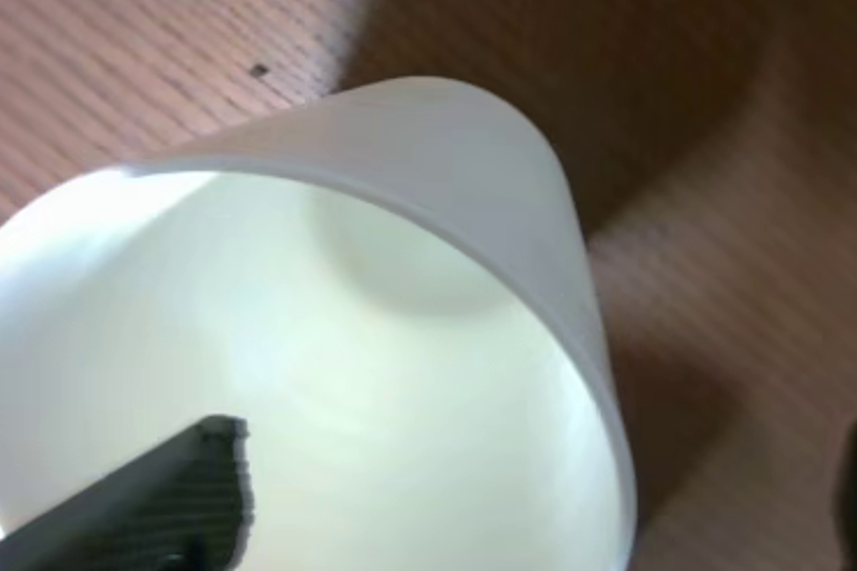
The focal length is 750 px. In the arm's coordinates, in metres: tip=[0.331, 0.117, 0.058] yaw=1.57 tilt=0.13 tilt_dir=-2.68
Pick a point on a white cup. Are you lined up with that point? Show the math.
White cup: pixel (308, 276)
Spot straight below the gripper: (547, 246)
Error right in the picture ~ -0.046 m
Error up in the picture ~ -0.001 m
Picture right, in the arm's axes = (cos(yaw), sin(yaw)) = (cos(1.57), sin(1.57)) = (0.001, 1.000)
Picture up, in the arm's axes = (-sin(yaw), cos(yaw)) = (-1.000, 0.001)
Move = error right * picture right + error up * picture up = -0.046 * (0.001, 1.000) + (-0.001) * (-1.000, 0.001) = (0.001, -0.046) m
Target = tip + move = (0.331, 0.117) + (0.001, -0.046) = (0.332, 0.071) m
Length of the move = sqrt(0.001**2 + (-0.046)**2) = 0.046 m
Lined up (within 0.02 m)? 0.046 >= 0.02, so no
